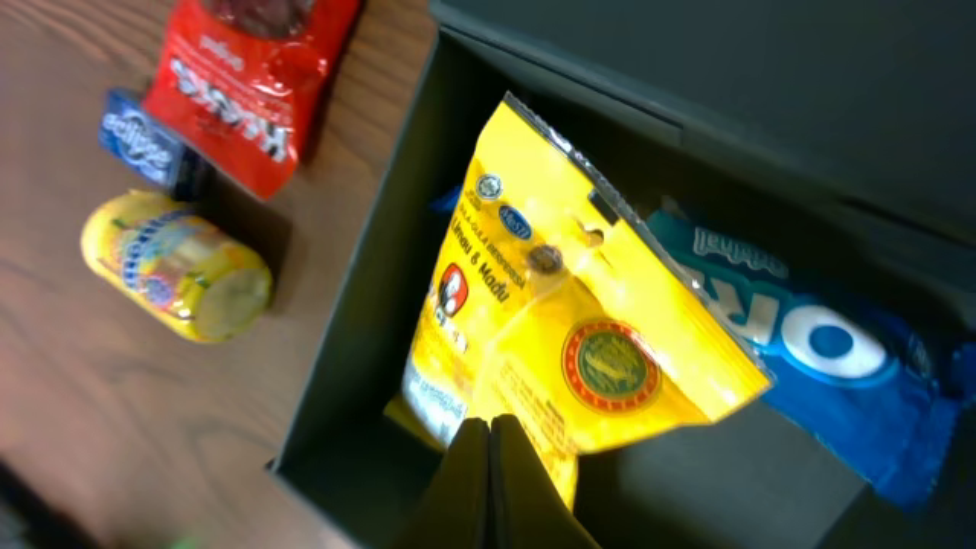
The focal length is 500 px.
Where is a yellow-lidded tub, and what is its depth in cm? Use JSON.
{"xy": [177, 266], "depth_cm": 24.7}
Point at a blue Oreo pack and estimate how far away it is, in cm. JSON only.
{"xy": [848, 360], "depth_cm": 13.1}
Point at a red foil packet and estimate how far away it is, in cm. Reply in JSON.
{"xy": [249, 48], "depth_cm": 23.8}
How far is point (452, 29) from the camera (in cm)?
14.8
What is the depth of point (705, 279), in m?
0.138
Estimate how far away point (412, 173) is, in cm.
17.5
